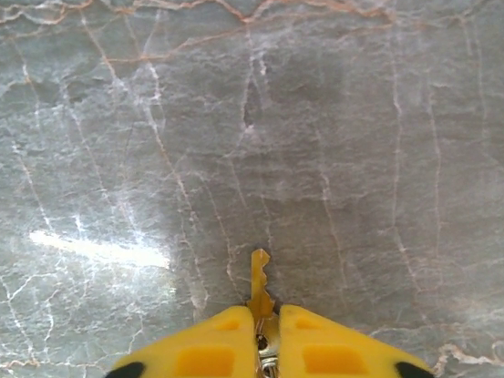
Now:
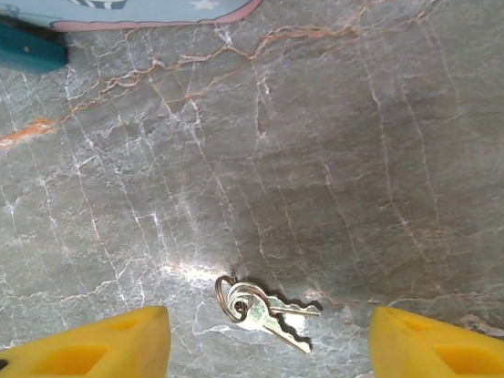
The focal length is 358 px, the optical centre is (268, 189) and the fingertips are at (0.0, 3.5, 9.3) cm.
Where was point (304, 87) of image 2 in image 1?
[314, 75]
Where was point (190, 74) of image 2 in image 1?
[150, 25]
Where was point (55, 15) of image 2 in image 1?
out of view
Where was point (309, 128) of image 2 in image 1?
[311, 129]
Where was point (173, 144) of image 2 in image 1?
[115, 122]
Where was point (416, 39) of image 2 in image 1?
[455, 41]
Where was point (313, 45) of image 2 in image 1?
[333, 21]
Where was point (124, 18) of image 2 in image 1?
out of view
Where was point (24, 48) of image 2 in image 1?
out of view
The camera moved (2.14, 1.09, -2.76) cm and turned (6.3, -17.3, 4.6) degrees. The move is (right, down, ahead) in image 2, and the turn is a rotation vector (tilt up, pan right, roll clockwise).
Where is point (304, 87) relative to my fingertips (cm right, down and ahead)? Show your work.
Match in image 1: (314, 75)
Lens distortion: small
With the camera's turn undone = (314, 75) rotated by (-6.3, 17.3, -4.6) degrees = (420, 102)
Disparity in x = 420 - 304 = 116 px
Pixels from centre = 420 - 268 = 152 px
Depth = (focal length × move right - pixels from centre × move ahead) / disparity = (358 × 2.14 - 152 × (-2.76)) / 116 = (766.12 - (-419.52)) / 116 = 1185.64 / 116 = 10.2 cm
Right of the camera = (x - centre x) × depth / focal length = (304 - 268) × 10.2 / 358 = 1.0 cm
Down from the camera = (y - centre y) × depth / focal length = (87 - 189) × 10.2 / 358 = -2.9 cm
From the fingertips = (right, down, depth) - fingertips = (1.0, -2.9, 10.2) - (0.0, 3.5, 9.3) = (1.0, -6.4, 0.9) cm
If I closed now, would that point be between the fingertips? no
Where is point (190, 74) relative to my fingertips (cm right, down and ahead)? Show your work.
Match in image 1: (150, 25)
Lens distortion: small
With the camera's turn undone = (150, 25) rotated by (-6.3, 17.3, -4.6) degrees = (255, 83)
Disparity in x = 255 - 190 = 65 px
Pixels from centre = 255 - 268 = -13 px
Depth = (focal length × move right - pixels from centre × move ahead) / disparity = (358 × 2.14 - (-13) × (-2.76)) / 65 = (766.12 - 35.88) / 65 = 730.24 / 65 = 11.2 cm
Right of the camera = (x - centre x) × depth / focal length = (190 - 268) × 11.2 / 358 = -2.4 cm
Down from the camera = (y - centre y) × depth / focal length = (74 - 189) × 11.2 / 358 = -3.6 cm
From the fingertips = (right, down, depth) - fingertips = (-2.4, -3.6, 11.2) - (0.0, 3.5, 9.3) = (-2.4, -7.1, 1.9) cm
If I closed now, would that point be between the fingertips? no
